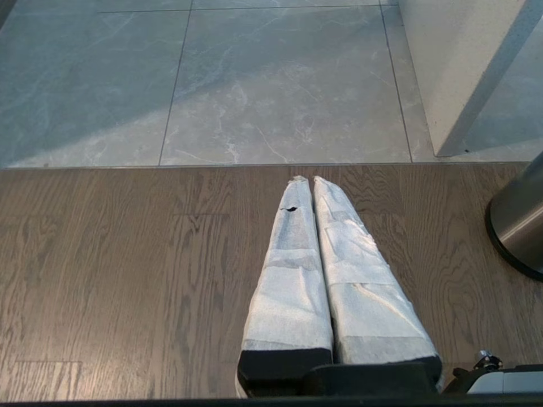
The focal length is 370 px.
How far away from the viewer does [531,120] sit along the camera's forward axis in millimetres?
917

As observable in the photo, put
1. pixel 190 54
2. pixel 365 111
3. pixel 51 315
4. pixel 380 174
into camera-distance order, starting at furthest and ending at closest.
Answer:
pixel 190 54 > pixel 365 111 > pixel 380 174 > pixel 51 315

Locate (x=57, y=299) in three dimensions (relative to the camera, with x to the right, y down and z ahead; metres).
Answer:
(-0.431, 0.194, 0.740)

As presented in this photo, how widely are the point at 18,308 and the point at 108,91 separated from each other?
1.955 feet

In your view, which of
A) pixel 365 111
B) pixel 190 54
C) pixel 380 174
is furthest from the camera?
pixel 190 54

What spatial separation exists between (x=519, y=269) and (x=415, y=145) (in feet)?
1.161

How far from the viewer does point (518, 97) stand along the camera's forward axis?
95.4 cm

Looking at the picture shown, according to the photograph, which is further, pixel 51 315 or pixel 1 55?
pixel 1 55

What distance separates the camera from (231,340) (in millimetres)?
689

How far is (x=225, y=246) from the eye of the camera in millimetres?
783

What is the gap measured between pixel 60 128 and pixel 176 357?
67.1cm

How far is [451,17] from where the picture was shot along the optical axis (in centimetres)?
77.2

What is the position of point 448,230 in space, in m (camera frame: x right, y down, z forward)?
(0.377, 0.059, 0.780)

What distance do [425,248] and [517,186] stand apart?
207 millimetres

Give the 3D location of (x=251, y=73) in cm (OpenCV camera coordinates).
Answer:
(-5.8, -36.5, 103.8)

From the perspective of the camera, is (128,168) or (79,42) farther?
(79,42)

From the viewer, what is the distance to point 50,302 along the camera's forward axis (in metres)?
0.738

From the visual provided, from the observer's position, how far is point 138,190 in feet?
2.820

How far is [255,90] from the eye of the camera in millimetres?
1003

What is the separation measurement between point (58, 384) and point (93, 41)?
3.150 feet

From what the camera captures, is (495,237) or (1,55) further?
(1,55)

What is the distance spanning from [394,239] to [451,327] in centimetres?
19.8

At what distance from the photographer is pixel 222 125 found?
946mm
